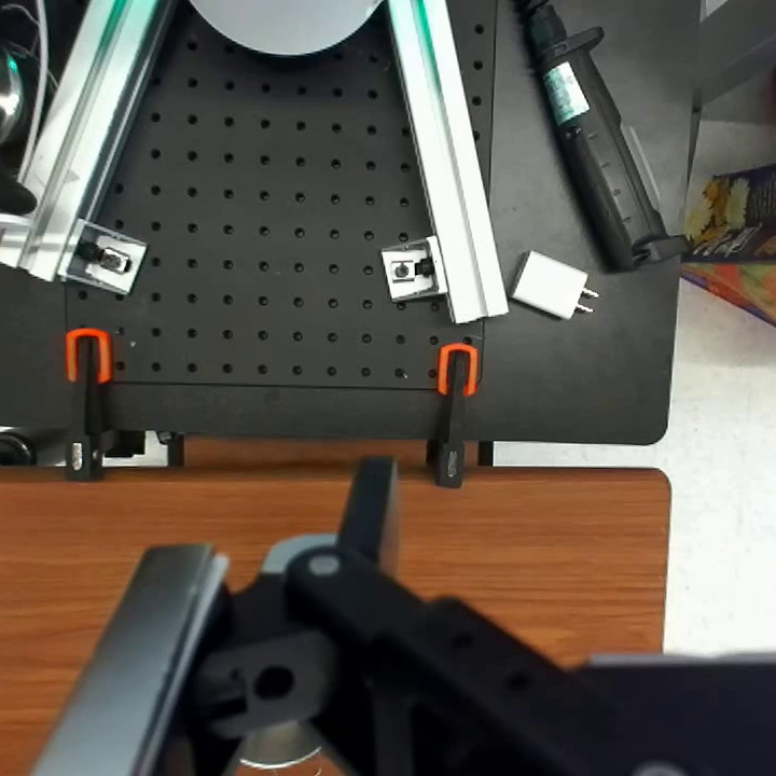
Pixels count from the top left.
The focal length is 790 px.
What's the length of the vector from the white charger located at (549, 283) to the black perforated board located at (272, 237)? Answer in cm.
20.7 centimeters
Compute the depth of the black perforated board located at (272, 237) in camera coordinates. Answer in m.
0.579 meters
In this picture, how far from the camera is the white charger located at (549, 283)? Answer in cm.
59.3 centimeters
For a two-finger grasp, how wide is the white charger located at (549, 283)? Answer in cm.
5.2 centimeters
